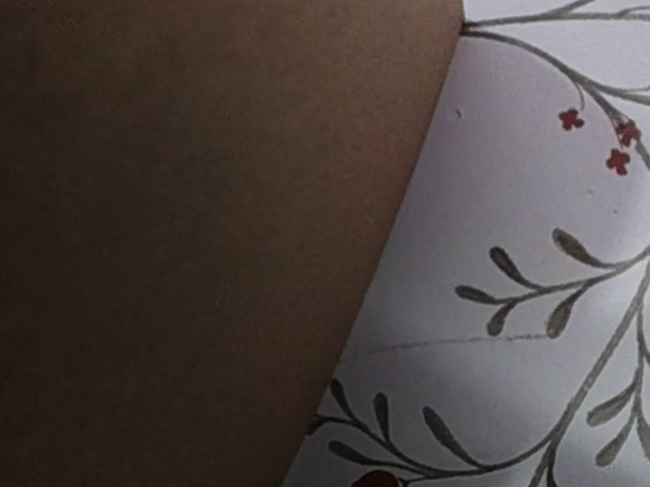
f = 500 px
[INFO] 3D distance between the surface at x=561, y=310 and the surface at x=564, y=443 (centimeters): 2
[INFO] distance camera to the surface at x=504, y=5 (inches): 3
